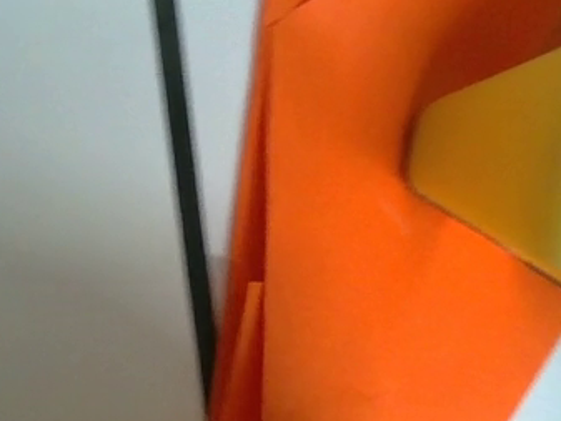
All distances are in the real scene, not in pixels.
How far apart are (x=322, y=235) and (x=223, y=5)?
37 mm

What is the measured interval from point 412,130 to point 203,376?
57mm

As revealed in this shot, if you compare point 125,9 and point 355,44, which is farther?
point 355,44

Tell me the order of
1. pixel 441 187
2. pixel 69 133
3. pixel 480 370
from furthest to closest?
pixel 480 370 > pixel 441 187 > pixel 69 133

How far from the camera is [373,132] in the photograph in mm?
113

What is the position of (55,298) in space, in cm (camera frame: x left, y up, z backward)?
(2.7, -1.1, -8.3)

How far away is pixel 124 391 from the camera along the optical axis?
0.087 m

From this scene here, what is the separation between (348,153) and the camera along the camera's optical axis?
0.360ft

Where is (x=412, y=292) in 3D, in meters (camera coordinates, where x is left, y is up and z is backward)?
(-0.024, -0.015, -0.118)

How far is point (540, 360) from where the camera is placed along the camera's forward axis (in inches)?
5.60

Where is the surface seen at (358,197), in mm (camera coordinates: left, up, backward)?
(-13, 2, -110)

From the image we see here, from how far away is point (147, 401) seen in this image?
8.9cm

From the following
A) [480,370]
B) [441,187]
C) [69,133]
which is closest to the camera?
[69,133]

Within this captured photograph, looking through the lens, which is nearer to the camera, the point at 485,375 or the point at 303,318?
the point at 303,318

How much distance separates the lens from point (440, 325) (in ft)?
0.403

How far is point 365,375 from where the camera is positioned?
0.362ft

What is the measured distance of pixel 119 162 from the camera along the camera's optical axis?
8.8 cm

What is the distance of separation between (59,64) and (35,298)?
0.093 feet

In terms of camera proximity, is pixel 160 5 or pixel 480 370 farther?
pixel 480 370

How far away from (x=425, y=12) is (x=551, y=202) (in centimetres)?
4.8

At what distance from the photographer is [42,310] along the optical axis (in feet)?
0.268

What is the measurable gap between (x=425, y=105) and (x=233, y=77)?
0.040 metres

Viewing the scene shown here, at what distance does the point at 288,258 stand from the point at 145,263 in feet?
0.075
